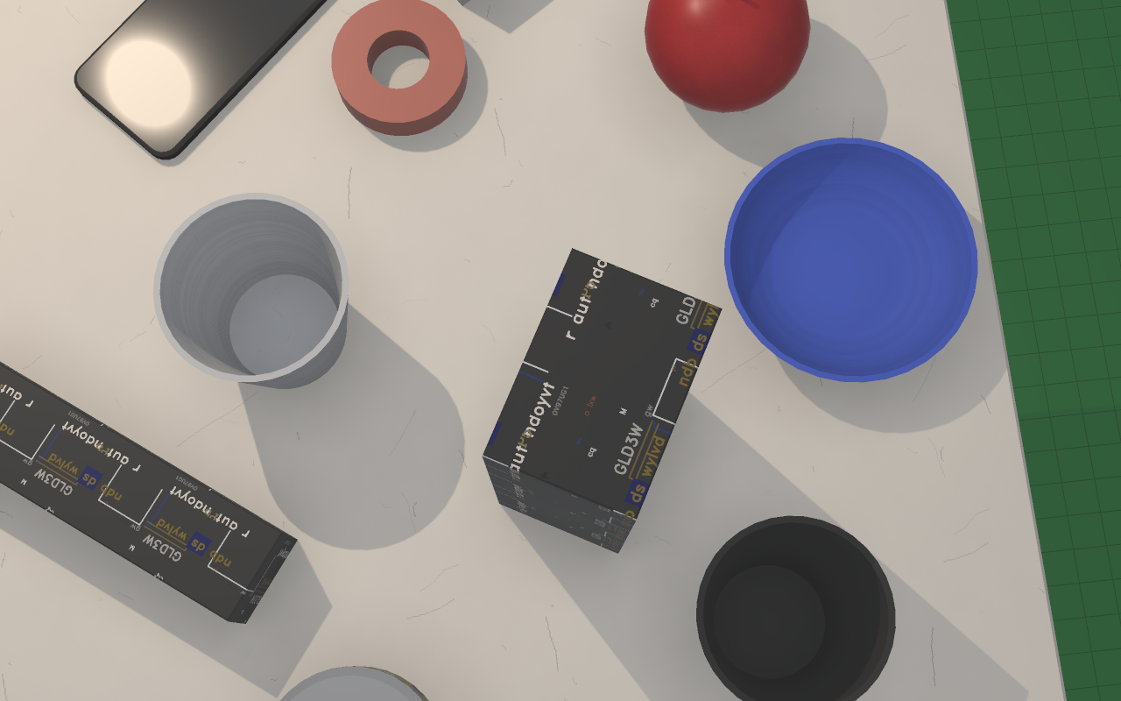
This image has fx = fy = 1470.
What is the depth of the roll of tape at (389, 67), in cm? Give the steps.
Real span ≈ 6.9 cm
Endpoints: (332, 67), (467, 67)
Apparent span = 467 - 332 = 135 px
Depth = focal length * real span / apparent span = 1470 * 6.9 / 135 = 75.1 cm
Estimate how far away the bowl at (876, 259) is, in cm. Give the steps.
Real span ≈ 12.3 cm
Endpoints: (724, 259), (976, 259)
Apparent span = 976 - 724 = 252 px
Depth = focal length * real span / apparent span = 1470 * 12.3 / 252 = 71.8 cm
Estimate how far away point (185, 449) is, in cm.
72.6
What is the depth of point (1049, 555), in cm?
155.2
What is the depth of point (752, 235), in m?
0.736
